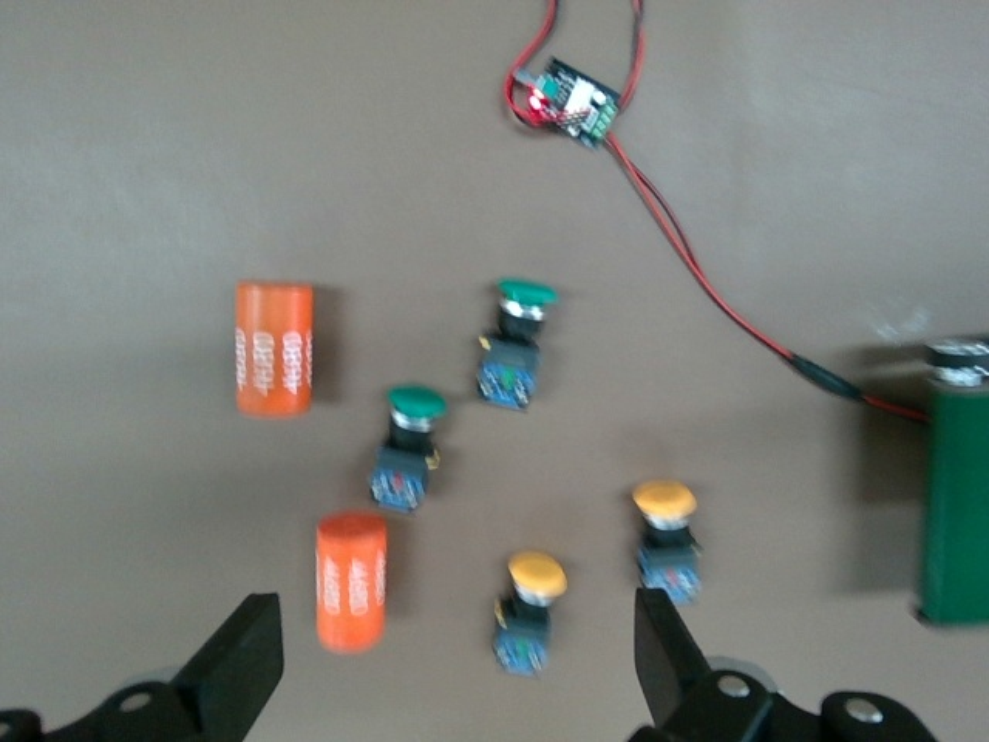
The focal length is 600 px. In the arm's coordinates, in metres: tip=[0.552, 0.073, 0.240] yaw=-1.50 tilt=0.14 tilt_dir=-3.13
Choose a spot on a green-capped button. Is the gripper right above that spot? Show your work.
Green-capped button: pixel (418, 402)
Spot straight below the gripper: (485, 397)
Error right in the picture: about -0.043 m
Error up in the picture: about -0.004 m
Picture right, in the arm's axes = (cos(yaw), sin(yaw)) = (cos(-1.50), sin(-1.50)) = (0.071, -0.997)
Picture up, in the arm's axes = (-sin(yaw), cos(yaw)) = (0.997, 0.071)
Move = error right * picture right + error up * picture up = -0.043 * (0.071, -0.997) + (-0.004) * (0.997, 0.071) = (-0.007, 0.043) m
New position = tip + move = (0.552, 0.073) + (-0.007, 0.043) = (0.545, 0.116) m
Length of the move = sqrt((-0.007)^2 + 0.043^2) = 0.044 m
Lined up (within 0.02 m)? 0.044 >= 0.02, so no
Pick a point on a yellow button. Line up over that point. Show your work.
Yellow button: pixel (660, 498)
Spot straight below the gripper: (485, 397)
Error right in the picture: about 0.116 m
Error up in the picture: about -0.073 m
Picture right, in the arm's axes = (cos(yaw), sin(yaw)) = (cos(-1.50), sin(-1.50)) = (0.071, -0.997)
Picture up, in the arm's axes = (-sin(yaw), cos(yaw)) = (0.997, 0.071)
Move = error right * picture right + error up * picture up = 0.116 * (0.071, -0.997) + (-0.073) * (0.997, 0.071) = (-0.065, -0.121) m
New position = tip + move = (0.552, 0.073) + (-0.065, -0.121) = (0.487, -0.048) m
Length of the move = sqrt((-0.065)^2 + (-0.121)^2) = 0.137 m
Lined up before moving (within 0.02 m)? 0.137 >= 0.02, so no
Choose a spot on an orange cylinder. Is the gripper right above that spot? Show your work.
Orange cylinder: pixel (272, 336)
Spot straight below the gripper: (485, 397)
Error right in the picture: about -0.127 m
Error up in the picture: about 0.043 m
Picture right, in the arm's axes = (cos(yaw), sin(yaw)) = (cos(-1.50), sin(-1.50)) = (0.071, -0.997)
Picture up, in the arm's axes = (-sin(yaw), cos(yaw)) = (0.997, 0.071)
Move = error right * picture right + error up * picture up = -0.127 * (0.071, -0.997) + 0.043 * (0.997, 0.071) = (0.034, 0.130) m
New position = tip + move = (0.552, 0.073) + (0.034, 0.130) = (0.586, 0.203) m
Length of the move = sqrt(0.034^2 + 0.130^2) = 0.134 m
Lined up (within 0.02 m)? 0.134 >= 0.02, so no
